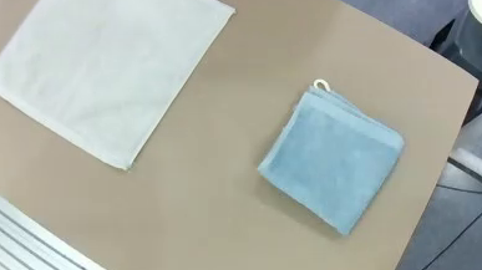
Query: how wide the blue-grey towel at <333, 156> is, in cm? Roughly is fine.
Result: 17 cm wide.
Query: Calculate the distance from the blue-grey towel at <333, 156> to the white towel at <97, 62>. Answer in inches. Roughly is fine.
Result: I'd say 17 in.
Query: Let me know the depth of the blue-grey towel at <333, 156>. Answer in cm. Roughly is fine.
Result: 69 cm.
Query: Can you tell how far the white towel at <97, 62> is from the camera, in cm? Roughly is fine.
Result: It's roughly 72 cm from the lens.
